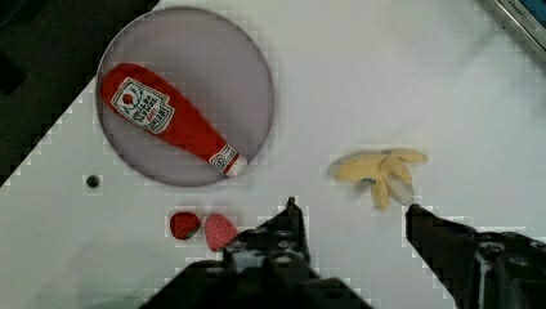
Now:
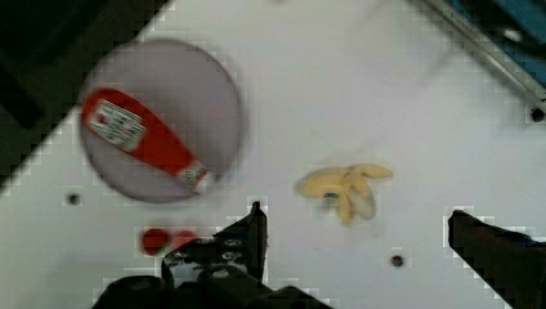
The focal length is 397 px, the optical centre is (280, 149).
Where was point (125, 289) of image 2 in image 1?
on the gripper
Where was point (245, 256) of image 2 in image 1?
on the gripper
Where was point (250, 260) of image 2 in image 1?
on the gripper
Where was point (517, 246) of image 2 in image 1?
on the gripper
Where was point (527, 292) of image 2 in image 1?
on the gripper
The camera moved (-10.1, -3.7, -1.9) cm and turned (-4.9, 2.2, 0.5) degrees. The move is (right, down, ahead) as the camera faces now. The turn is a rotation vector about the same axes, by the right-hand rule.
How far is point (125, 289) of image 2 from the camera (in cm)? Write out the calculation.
In image 1: it moves with the camera, so can't triangulate
Estimated depth ≈ 9.1 cm
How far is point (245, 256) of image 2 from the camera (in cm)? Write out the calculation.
In image 1: it moves with the camera, so can't triangulate
Estimated depth ≈ 11.4 cm
